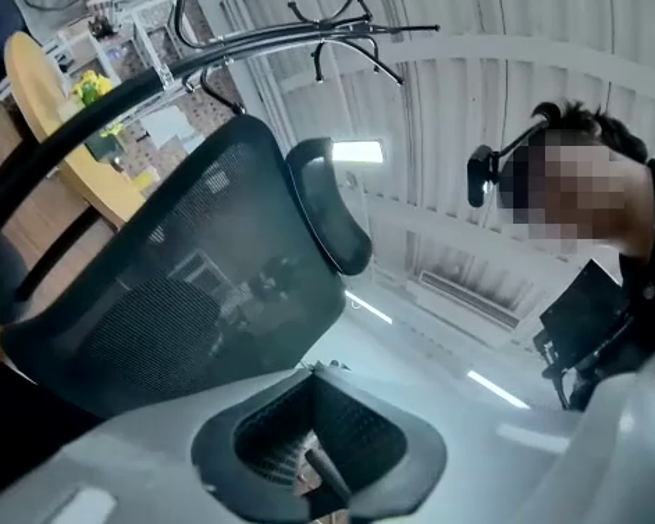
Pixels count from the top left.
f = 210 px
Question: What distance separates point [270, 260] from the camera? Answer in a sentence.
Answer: The depth is 0.37 m.

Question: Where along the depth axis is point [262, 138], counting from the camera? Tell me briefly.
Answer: 0.31 m, roughly.

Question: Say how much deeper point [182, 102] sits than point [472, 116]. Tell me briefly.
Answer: Approximately 0.42 m.

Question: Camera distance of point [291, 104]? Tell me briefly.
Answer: Close to 2.21 m.

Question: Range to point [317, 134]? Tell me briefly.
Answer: Close to 2.30 m.

